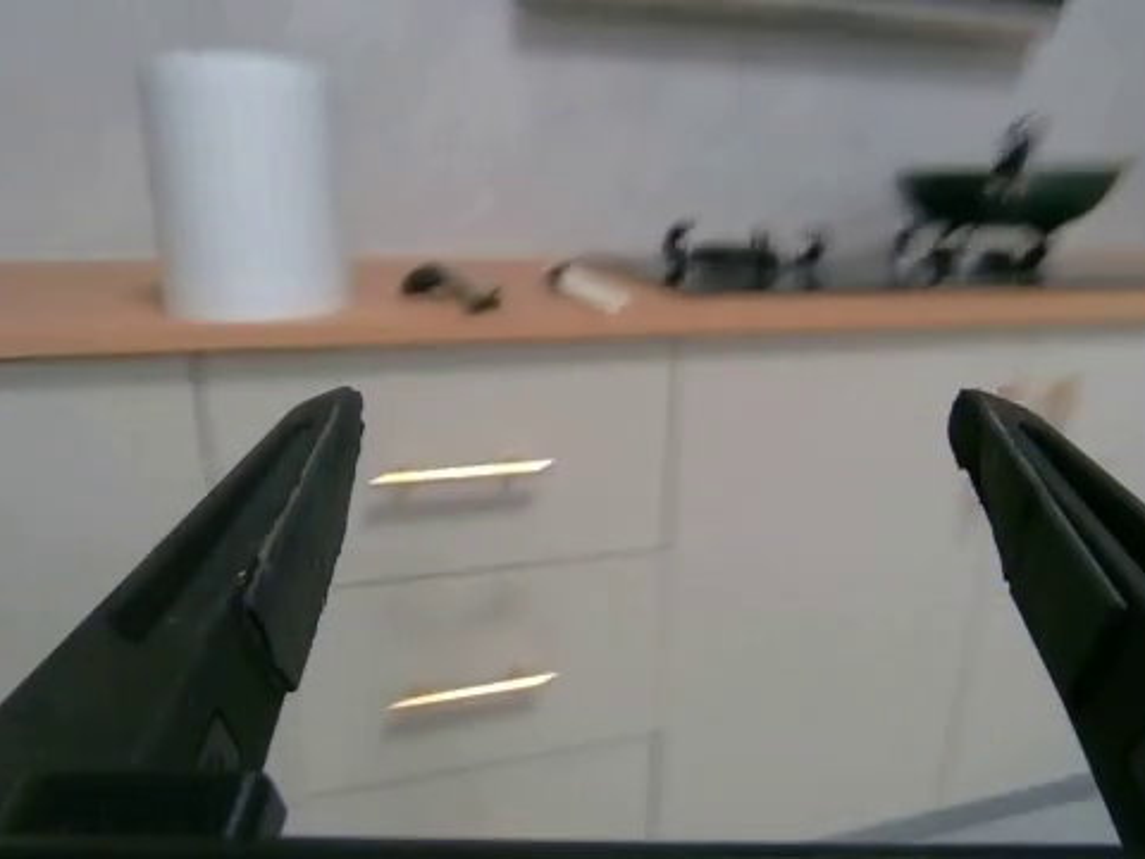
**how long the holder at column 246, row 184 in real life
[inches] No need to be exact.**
7 in.

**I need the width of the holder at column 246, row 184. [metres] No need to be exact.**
0.13 m.

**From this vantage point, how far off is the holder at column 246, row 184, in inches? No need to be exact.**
23 in.

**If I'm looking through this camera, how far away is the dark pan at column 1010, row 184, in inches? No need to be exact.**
34 in.

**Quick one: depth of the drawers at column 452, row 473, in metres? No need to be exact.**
0.67 m.

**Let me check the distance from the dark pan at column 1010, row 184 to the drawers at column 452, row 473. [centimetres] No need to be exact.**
67 cm.

